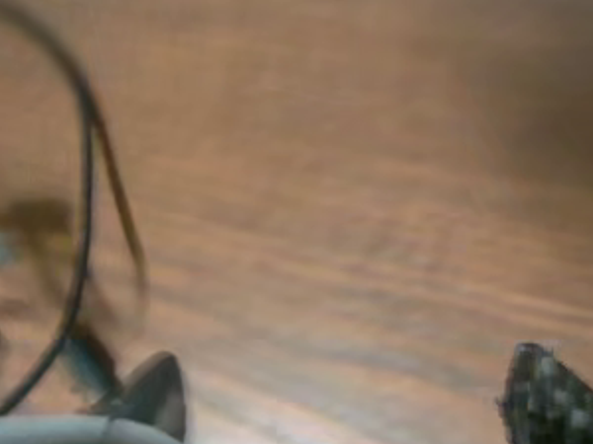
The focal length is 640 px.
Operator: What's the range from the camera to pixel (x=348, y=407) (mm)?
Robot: It's roughly 237 mm from the lens.
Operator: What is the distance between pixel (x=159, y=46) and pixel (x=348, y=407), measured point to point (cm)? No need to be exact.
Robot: Close to 17 cm.
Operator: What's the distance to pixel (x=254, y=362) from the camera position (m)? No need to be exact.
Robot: Maybe 0.25 m.
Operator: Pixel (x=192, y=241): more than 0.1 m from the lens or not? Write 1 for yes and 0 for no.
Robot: 1
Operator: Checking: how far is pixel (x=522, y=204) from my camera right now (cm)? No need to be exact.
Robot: Roughly 23 cm from the viewpoint.
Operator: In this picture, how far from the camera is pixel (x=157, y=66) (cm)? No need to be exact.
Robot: It's about 28 cm away.
